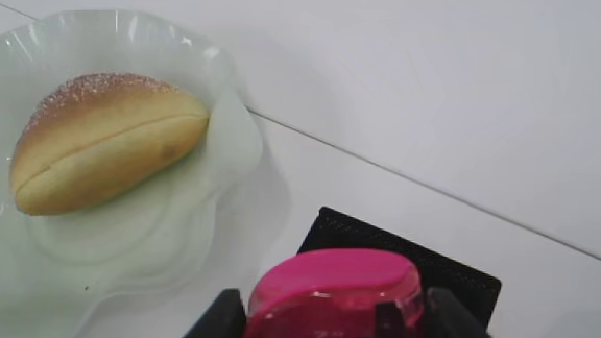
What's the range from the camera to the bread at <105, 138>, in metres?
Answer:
0.287 m
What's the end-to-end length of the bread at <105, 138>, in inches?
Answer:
4.2 in
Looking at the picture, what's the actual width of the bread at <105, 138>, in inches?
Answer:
2.7 in
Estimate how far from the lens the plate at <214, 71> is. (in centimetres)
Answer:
32.8 cm
